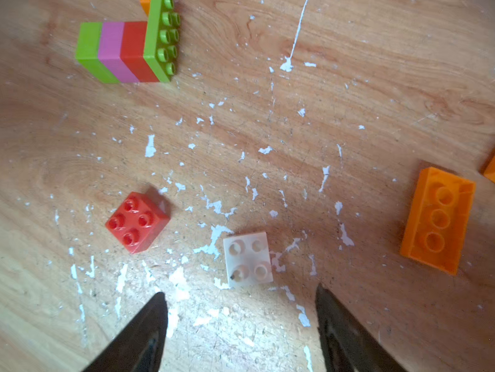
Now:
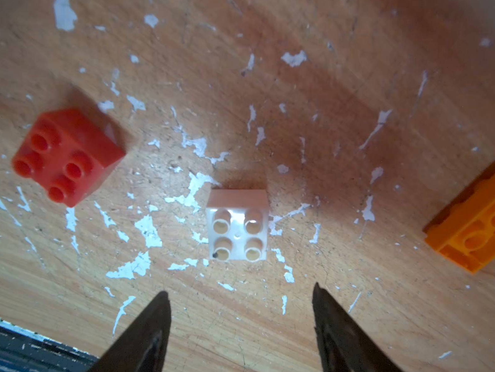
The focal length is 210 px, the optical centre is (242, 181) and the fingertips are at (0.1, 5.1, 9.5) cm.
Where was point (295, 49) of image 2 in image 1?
[264, 146]
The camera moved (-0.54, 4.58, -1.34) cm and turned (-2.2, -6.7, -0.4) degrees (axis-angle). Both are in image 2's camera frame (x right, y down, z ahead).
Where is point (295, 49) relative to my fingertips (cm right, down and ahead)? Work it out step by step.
Same point in image 1: (264, 146)
Lens distortion: small
Corrected for the turn = (264, 146) rotated by (2.2, 6.7, 0.4) degrees = (290, 137)
Disparity in y = 137 − 49 = 88 px
Pixels from centre = 137 − 181 = -44 px
Depth = (focal length × move down − pixels from centre × move ahead) / disparity = (210 × 4.58 − (-44) × (-1.34)) / 88 = (961.8 − 58.96) / 88 = 902.84 / 88 = 10.3 cm
Right of the camera ≈ 2.6 cm
Down from the camera ≈ -6.1 cm
Offset = (right, down, depth) − fingertips = (2.6, -6.1, 10.3) − (0.1, 5.1, 9.5) = (2.5, -11.2, 0.8) cm
Between the fingers? no
